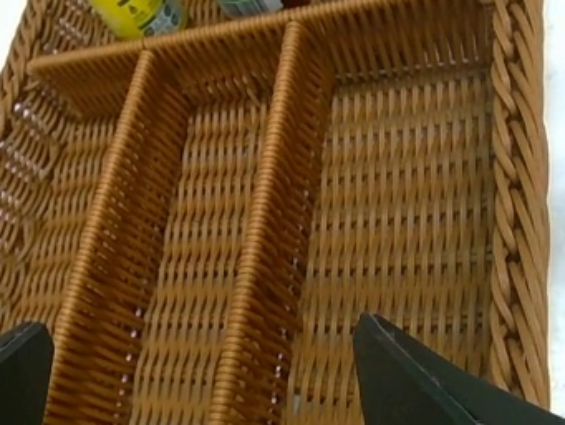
Going by depth from the camera, is the point at (88, 107) the nearer one relative to the point at (413, 22)? Write 1 for yes and 0 for no. 0
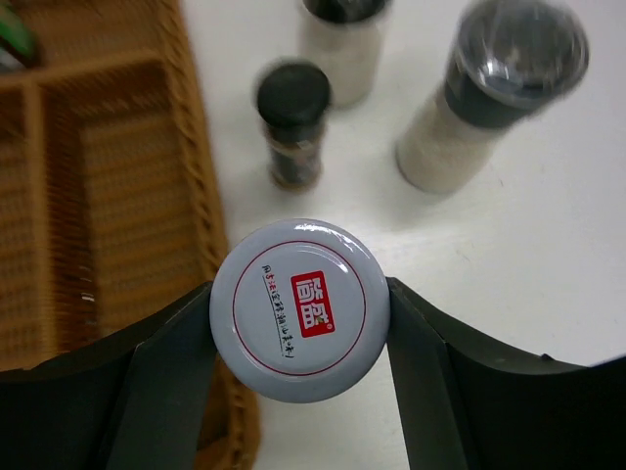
Going by depth from the camera, is the point at (296, 156) the nearer one relative to the point at (604, 274)? Write 1 for yes and 0 for no. 1
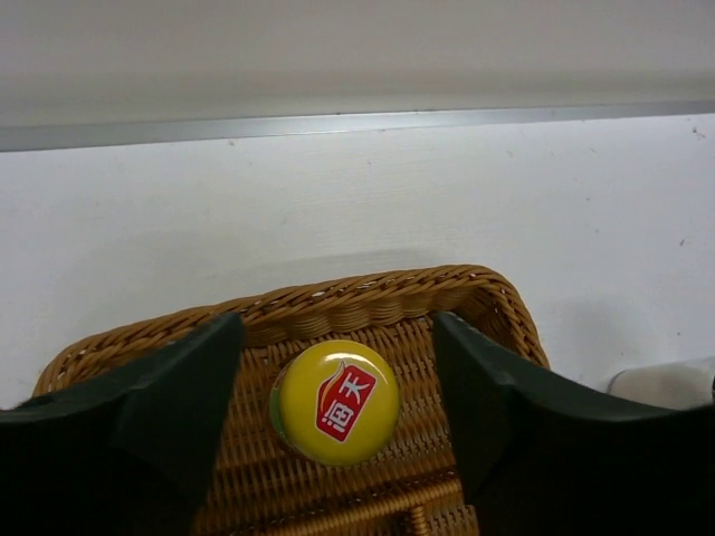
Going by depth from the camera, is the point at (351, 294) the nearer one relative to the point at (582, 153)? Write 1 for yes and 0 for no. 1
